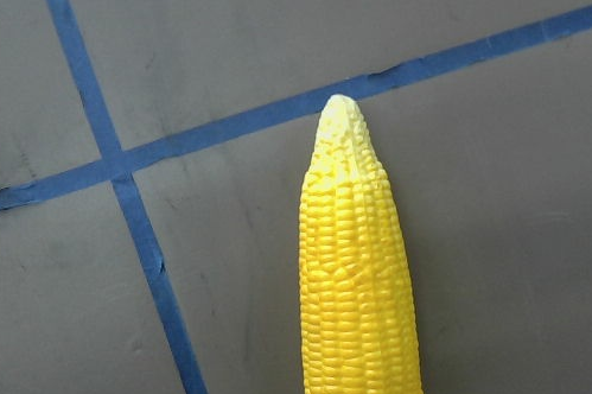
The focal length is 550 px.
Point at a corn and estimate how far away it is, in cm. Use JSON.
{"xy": [362, 379], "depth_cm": 21.4}
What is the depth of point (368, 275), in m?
0.21
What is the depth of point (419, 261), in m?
0.25
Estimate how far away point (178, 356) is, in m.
0.26
